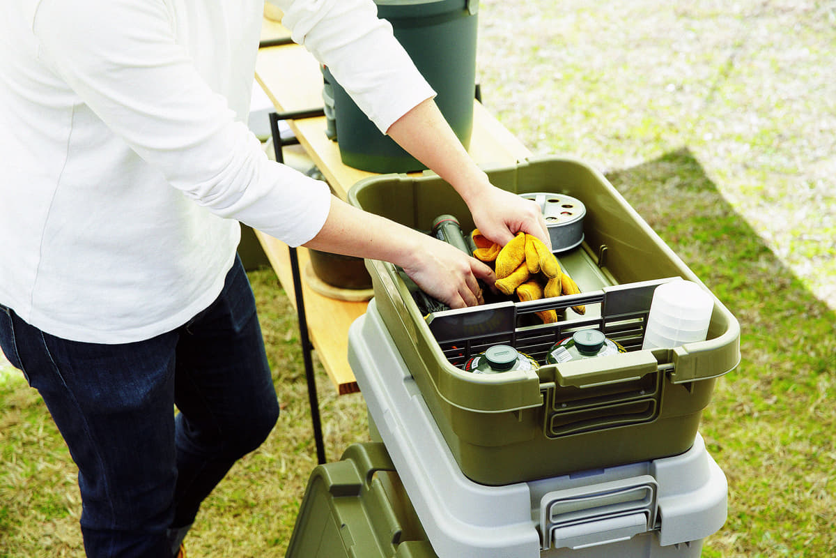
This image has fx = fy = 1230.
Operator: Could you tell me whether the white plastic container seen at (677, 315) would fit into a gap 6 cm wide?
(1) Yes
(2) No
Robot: (2)
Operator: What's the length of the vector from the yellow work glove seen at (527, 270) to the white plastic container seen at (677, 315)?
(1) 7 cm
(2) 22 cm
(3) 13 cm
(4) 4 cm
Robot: (2)
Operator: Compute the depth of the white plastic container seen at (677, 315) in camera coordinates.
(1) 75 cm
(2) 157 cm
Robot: (2)
